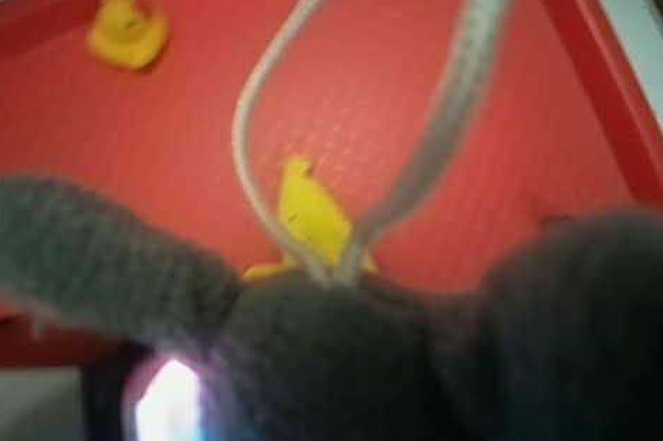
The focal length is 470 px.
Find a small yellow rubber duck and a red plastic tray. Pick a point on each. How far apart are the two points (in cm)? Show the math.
Small yellow rubber duck: at (127, 37), depth: about 20.4 cm
Red plastic tray: at (13, 94), depth: about 21.0 cm
Difference across the image: about 6.3 cm
Depth difference = 21.0 - 20.4 = 0.6 cm
Total distance = sqrt(difference across the image^2 + depth difference^2) = sqrt(6.3^2 + 0.6^2) = 6.3 cm
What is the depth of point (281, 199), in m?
0.208
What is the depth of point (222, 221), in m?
0.209
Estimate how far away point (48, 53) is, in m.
0.212
